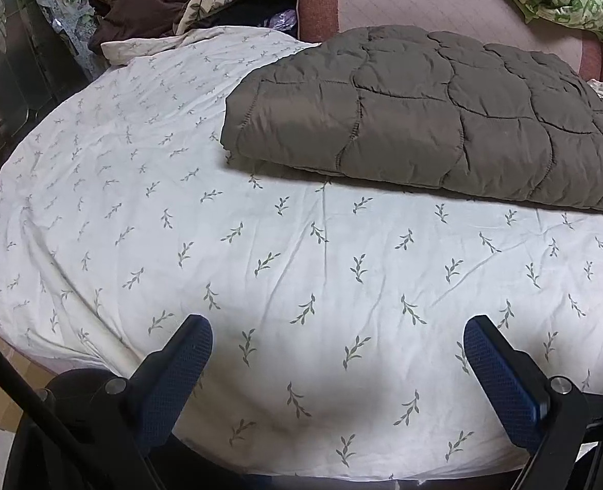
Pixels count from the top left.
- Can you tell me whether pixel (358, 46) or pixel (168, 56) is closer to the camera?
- Pixel (358, 46), I think.
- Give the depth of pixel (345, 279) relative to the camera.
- I'd say 24.9 centimeters.
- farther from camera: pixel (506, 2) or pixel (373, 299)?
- Pixel (506, 2).
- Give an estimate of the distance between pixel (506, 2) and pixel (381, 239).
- I'd say 70.7 centimeters.
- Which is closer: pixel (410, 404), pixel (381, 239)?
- Pixel (410, 404) is nearer the lens.
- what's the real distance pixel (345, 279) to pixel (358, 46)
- roughly 27.9 centimeters
